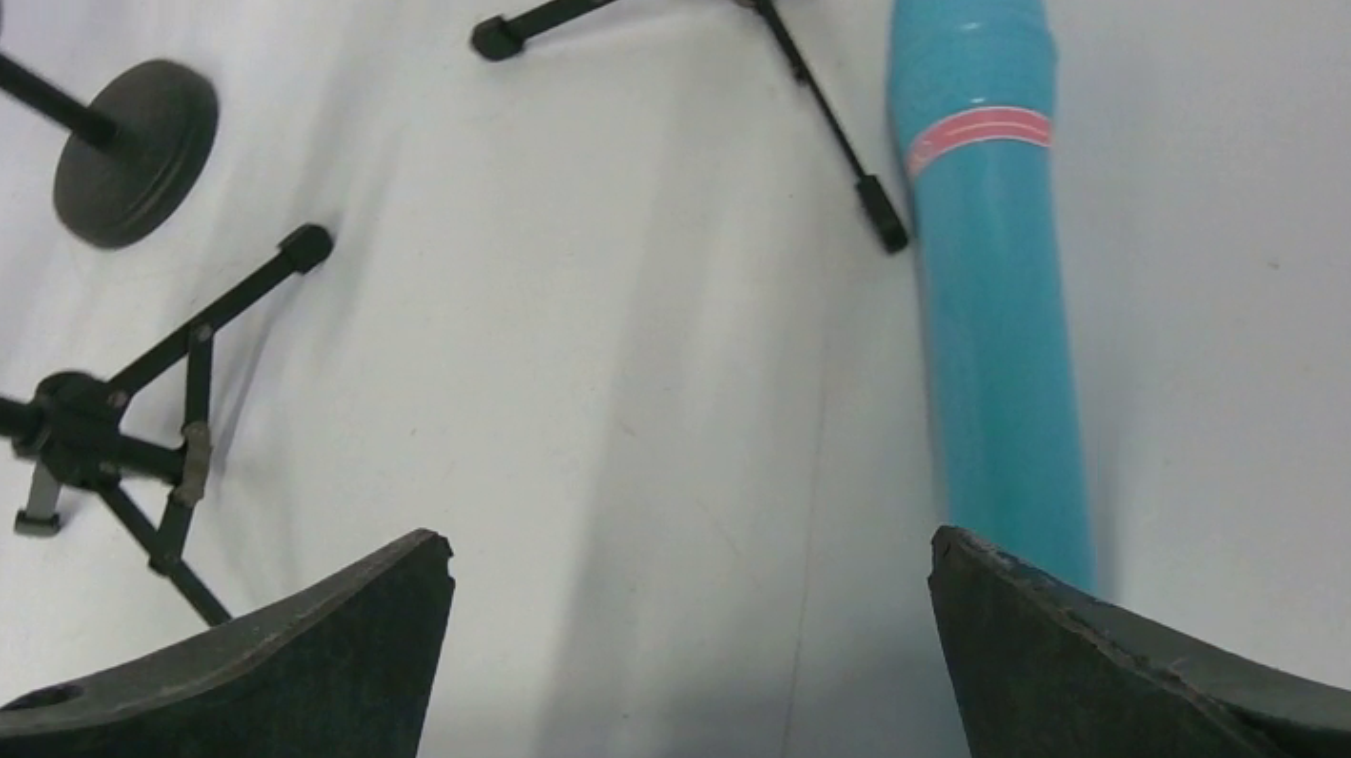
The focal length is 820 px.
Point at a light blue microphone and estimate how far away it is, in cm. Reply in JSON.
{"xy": [974, 50], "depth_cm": 21.0}
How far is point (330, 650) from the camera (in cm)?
9.9
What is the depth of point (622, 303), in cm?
28.4
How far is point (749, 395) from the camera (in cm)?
25.4
